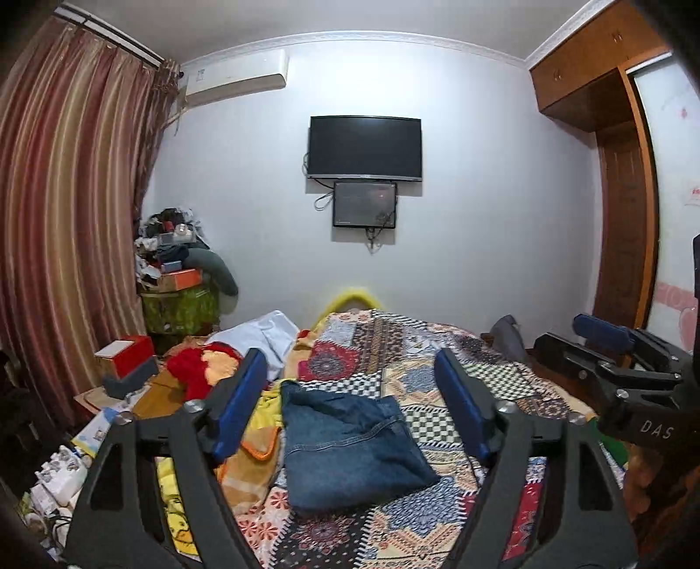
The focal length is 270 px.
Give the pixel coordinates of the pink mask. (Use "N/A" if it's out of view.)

N/A

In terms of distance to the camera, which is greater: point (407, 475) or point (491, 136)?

It would be point (491, 136).

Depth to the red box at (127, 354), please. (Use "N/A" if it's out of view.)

Roughly 0.784 m from the viewpoint.

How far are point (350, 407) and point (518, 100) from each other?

The distance is about 2.336 m.

